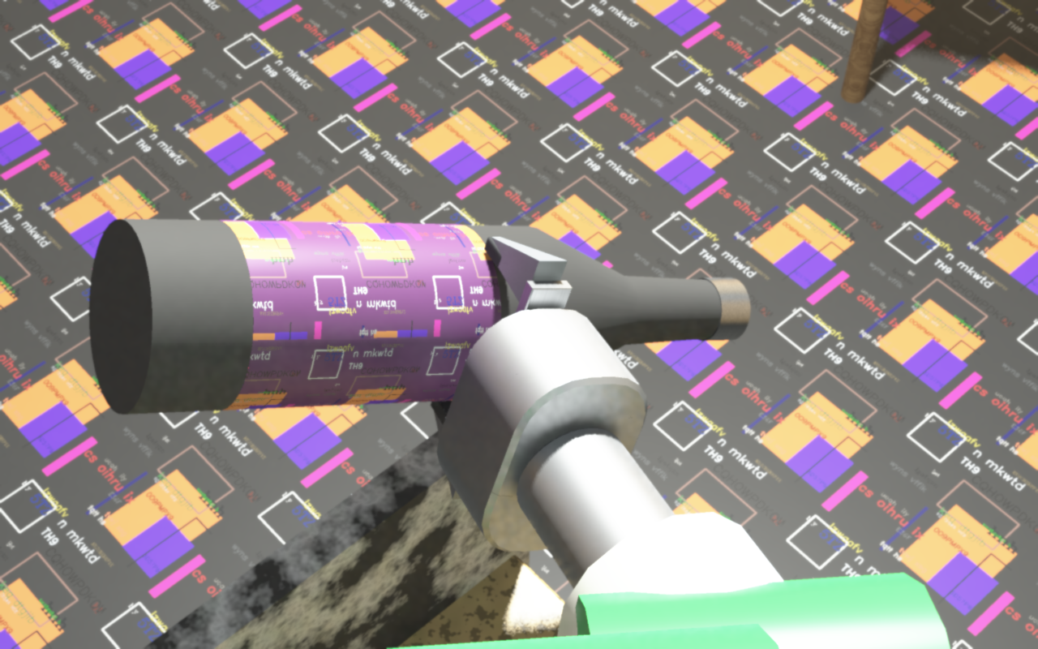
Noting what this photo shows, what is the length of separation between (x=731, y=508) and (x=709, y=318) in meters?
0.898

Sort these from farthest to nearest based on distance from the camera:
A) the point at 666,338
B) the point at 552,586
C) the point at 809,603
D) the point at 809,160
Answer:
1. the point at 809,160
2. the point at 552,586
3. the point at 666,338
4. the point at 809,603

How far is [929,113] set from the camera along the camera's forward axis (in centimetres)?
199.9

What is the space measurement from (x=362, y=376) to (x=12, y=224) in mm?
1290

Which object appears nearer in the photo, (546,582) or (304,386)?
(304,386)

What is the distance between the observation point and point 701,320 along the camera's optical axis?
79.8 cm

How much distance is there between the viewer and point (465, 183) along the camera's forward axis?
75.67 inches

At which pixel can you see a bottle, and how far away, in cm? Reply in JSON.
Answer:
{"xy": [341, 310], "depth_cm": 67.5}

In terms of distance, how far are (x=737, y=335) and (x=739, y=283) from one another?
0.025 metres

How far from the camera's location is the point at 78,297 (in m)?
1.817

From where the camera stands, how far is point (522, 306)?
681 millimetres

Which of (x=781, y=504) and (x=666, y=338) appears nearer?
(x=666, y=338)

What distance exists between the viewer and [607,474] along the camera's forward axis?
63.8cm

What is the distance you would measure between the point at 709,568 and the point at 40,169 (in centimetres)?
149.4

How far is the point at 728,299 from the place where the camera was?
2.642 feet

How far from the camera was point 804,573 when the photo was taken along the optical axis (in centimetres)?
162.9

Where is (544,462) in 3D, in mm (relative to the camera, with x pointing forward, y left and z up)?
(650, -10, -52)

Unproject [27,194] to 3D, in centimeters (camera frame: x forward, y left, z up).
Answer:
(190.3, 54.5, 14.4)
